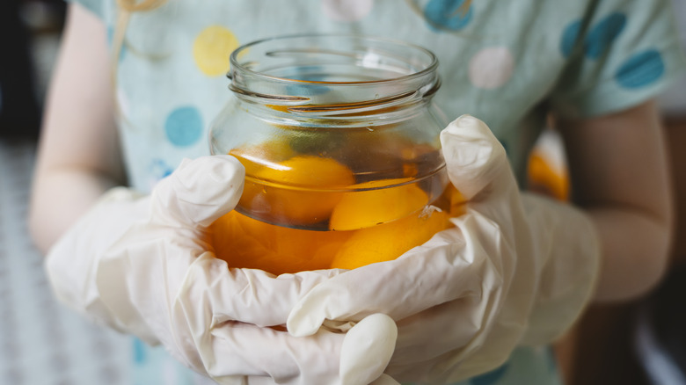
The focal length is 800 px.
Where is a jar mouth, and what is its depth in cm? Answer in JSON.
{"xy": [331, 69], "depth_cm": 34.0}
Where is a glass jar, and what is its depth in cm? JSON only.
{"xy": [332, 153], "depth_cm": 27.2}
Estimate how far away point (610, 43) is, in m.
0.397
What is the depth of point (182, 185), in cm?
27.9
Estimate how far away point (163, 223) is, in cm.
31.7
